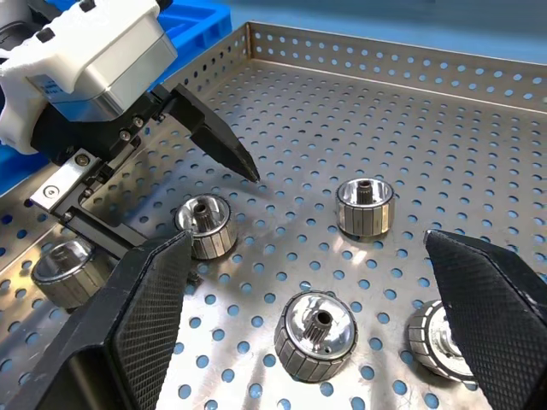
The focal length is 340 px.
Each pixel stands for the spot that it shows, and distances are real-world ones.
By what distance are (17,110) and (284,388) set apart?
167mm

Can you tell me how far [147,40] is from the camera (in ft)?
0.392

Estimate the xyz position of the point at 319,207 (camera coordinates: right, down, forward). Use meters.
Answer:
(0.036, -0.001, 0.237)

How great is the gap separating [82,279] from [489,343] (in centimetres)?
17.8

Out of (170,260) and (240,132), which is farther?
(240,132)

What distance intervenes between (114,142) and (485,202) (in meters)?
0.238

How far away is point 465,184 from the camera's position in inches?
9.55

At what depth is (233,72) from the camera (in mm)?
372

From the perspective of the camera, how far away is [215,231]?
7.87 inches

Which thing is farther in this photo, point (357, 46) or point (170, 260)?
point (357, 46)

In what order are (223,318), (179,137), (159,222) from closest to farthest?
1. (223,318)
2. (159,222)
3. (179,137)

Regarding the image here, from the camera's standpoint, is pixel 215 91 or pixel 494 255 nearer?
pixel 494 255

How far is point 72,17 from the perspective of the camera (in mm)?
110

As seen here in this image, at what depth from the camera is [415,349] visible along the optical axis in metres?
0.164

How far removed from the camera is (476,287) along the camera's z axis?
7.8 cm

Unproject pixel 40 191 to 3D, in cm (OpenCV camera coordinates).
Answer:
(-10.2, -0.8, 15.0)

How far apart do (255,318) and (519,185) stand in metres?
0.209

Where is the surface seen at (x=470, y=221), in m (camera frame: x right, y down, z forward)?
(0.134, 0.008, 0.219)

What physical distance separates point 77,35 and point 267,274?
14.8 centimetres

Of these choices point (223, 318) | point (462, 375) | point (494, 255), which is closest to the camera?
point (494, 255)

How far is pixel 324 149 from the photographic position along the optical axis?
0.276 m

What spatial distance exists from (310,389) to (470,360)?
9.7 cm

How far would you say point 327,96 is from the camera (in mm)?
330
